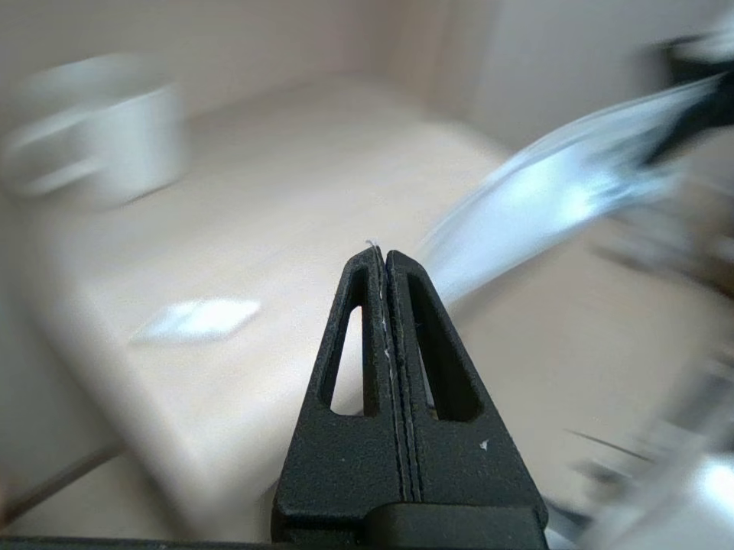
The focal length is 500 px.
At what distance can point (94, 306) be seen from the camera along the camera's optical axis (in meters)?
0.357

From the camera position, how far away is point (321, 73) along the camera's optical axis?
0.639 meters

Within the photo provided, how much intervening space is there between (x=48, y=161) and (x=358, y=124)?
1.029 ft

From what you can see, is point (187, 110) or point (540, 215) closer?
point (540, 215)

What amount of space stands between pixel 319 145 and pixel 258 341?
24.9 centimetres

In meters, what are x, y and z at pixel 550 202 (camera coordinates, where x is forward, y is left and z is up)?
(0.313, -0.112, 0.045)

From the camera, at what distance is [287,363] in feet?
1.156

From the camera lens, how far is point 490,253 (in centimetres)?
30.3

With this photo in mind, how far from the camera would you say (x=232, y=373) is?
1.119 feet

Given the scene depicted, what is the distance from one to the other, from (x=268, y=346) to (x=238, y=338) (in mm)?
23

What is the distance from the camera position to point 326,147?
52.4cm

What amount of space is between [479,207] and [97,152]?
30.2 cm

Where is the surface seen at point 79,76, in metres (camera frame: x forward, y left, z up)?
(0.404, 0.243, 0.168)

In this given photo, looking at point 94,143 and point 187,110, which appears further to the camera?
point 187,110

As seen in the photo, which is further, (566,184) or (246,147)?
(246,147)

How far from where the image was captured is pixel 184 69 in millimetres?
511

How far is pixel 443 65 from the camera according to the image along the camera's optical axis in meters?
0.593

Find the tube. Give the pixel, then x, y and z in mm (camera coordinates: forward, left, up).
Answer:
(197, 319), at (363, 127, -33)
